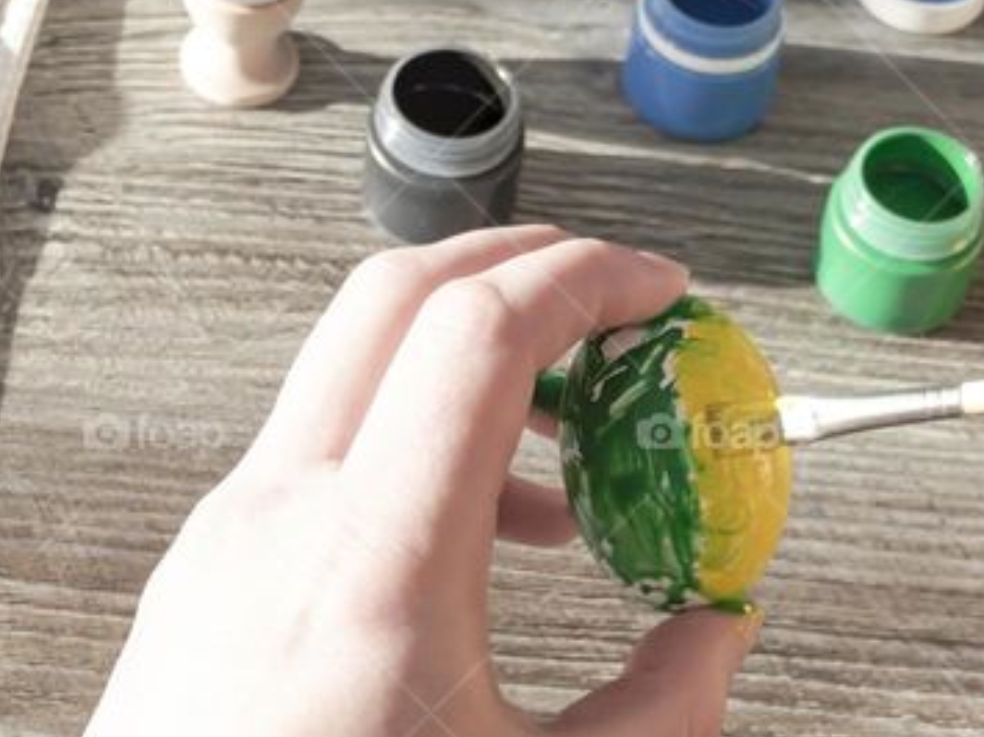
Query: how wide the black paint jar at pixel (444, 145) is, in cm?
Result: 3.0cm
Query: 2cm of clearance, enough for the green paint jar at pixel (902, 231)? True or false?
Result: false
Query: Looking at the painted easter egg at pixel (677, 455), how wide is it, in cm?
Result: Close to 3.7cm.
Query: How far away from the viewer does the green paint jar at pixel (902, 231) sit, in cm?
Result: The green paint jar at pixel (902, 231) sits about 60.6cm away.
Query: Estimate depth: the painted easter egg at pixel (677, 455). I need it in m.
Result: Close to 0.533m.
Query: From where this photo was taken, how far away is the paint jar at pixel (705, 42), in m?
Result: Close to 0.629m.
